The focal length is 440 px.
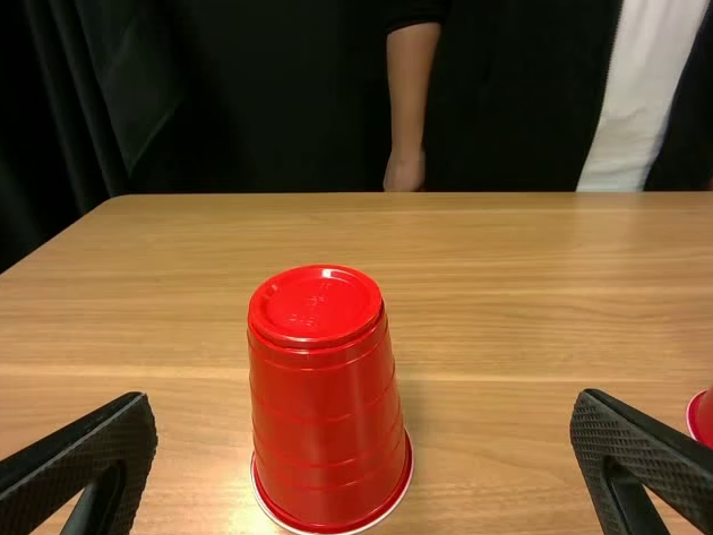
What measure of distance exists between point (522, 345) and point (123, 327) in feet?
1.063

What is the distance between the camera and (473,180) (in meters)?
0.657

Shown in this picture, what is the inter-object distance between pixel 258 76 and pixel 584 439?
637mm

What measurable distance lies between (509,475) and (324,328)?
0.148 meters

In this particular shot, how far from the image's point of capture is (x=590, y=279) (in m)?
0.412

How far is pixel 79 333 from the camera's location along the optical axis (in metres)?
0.366

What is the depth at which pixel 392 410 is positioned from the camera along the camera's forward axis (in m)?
0.216

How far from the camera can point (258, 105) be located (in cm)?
63.1

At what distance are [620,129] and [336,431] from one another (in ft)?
1.998

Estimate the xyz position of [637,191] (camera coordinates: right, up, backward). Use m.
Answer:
(0.382, 0.103, -0.593)

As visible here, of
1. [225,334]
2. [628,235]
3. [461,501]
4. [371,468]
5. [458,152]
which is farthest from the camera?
[458,152]

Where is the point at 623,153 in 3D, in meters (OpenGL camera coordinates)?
(0.375, 0.161, -0.615)

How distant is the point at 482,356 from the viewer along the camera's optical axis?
32.8 centimetres

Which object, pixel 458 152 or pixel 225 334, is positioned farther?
pixel 458 152

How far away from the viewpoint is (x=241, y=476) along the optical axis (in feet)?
0.818

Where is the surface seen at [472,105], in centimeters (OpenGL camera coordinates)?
(16.0, 22.4, -60.9)

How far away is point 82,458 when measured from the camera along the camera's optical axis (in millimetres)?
64

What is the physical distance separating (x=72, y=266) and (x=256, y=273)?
7.86 inches

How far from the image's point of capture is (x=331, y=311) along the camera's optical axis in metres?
0.193

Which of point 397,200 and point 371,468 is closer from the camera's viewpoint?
point 371,468

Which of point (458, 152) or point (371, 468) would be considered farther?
point (458, 152)

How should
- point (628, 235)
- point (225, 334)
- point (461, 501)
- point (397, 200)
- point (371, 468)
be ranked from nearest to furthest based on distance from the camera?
point (371, 468)
point (461, 501)
point (225, 334)
point (628, 235)
point (397, 200)

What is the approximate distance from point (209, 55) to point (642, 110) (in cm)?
58.9
